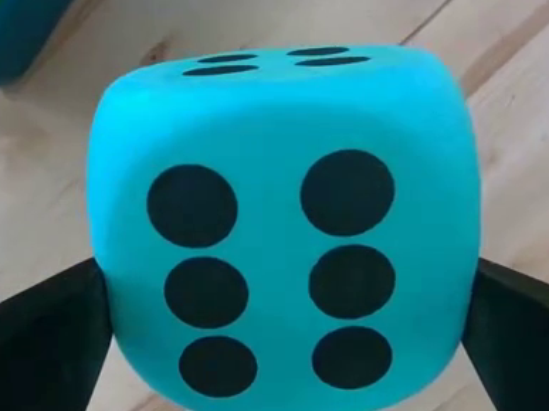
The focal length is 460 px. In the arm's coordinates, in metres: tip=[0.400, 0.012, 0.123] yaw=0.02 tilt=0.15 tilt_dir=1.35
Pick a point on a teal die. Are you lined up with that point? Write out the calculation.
Teal die: at (285, 169)
Going straight down, the gripper lands at: (286, 268)
Gap right in the image ~ -0.003 m
Gap up in the image ~ 0.027 m
Image right, in the arm's axes = (cos(yaw), sin(yaw)) = (cos(0.02), sin(0.02)) = (1.000, 0.020)
Image up, in the arm's axes = (-sin(yaw), cos(yaw)) = (-0.020, 1.000)
Move = gap right * image right + gap up * image up = -0.003 * (1.000, 0.020) + 0.027 * (-0.020, 1.000) = (-0.004, 0.027) m
New position = tip + move = (0.400, 0.012) + (-0.004, 0.027) = (0.396, 0.039) m
Distance to move = sqrt((-0.004)**2 + 0.027**2) = 0.027 m
Lined up (within 0.02 m)? 0.027 >= 0.02, so no
